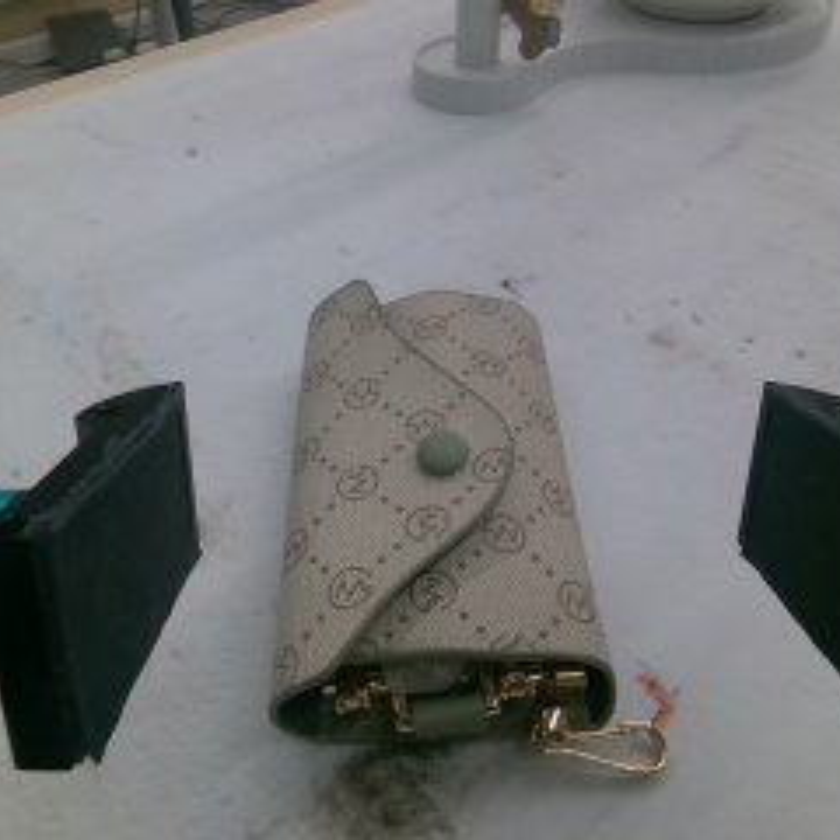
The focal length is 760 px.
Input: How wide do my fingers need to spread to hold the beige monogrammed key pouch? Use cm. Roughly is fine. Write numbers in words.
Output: six centimetres
